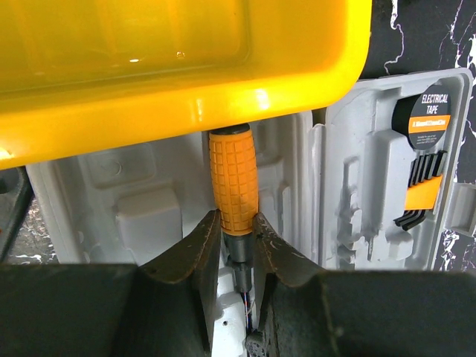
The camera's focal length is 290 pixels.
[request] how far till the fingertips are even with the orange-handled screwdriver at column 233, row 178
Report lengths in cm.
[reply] 0.6 cm
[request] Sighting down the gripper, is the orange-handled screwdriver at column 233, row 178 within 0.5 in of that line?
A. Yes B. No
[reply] B.
